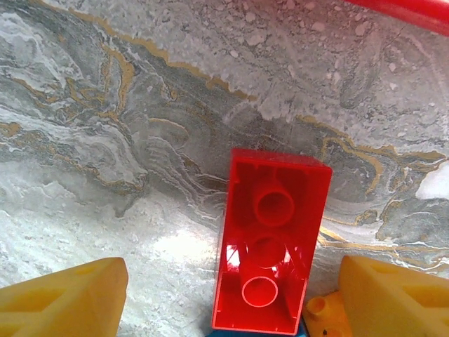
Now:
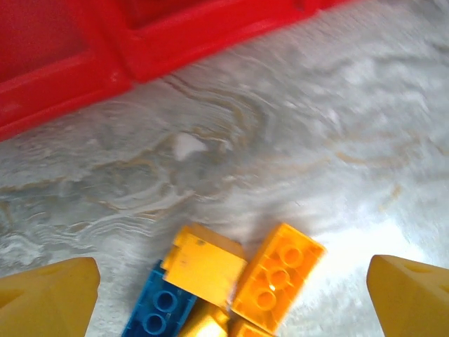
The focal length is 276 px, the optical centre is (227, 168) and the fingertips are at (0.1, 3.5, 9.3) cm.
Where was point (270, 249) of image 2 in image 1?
out of view
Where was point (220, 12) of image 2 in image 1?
out of view
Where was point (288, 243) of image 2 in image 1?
out of view
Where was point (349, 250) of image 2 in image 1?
out of view
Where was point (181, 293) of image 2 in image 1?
out of view
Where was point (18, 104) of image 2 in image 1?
out of view
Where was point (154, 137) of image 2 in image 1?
[415, 138]
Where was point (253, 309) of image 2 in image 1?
out of view
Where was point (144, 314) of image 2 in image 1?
out of view
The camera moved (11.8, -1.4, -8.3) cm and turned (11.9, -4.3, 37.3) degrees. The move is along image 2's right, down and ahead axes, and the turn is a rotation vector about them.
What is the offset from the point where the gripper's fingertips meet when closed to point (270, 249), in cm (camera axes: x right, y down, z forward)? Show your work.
Match in image 1: out of view, so can't triangulate
Depth by eye: about 17.1 cm
Right of the camera = (x - centre x) * depth / focal length = (270 - 227) * 17.1 / 276 = 2.7 cm
Down from the camera = (y - centre y) * depth / focal length = (249 - 168) * 17.1 / 276 = 5.0 cm
Offset = (right, down, depth) - fingertips = (2.7, 5.0, 17.1) - (0.1, 3.5, 9.3) = (2.6, 1.5, 7.8) cm
Would closing now pinch that exact spot? no
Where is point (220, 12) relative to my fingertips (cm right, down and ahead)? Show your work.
Match in image 1: out of view, so can't triangulate
Depth by eye: about 14.7 cm
Right of the camera = (x - centre x) * depth / focal length = (220 - 227) * 14.7 / 276 = -0.4 cm
Down from the camera = (y - centre y) * depth / focal length = (12 - 168) * 14.7 / 276 = -8.3 cm
Offset = (right, down, depth) - fingertips = (-0.4, -8.3, 14.7) - (0.1, 3.5, 9.3) = (-0.5, -11.8, 5.4) cm
Would closing now pinch that exact spot? no
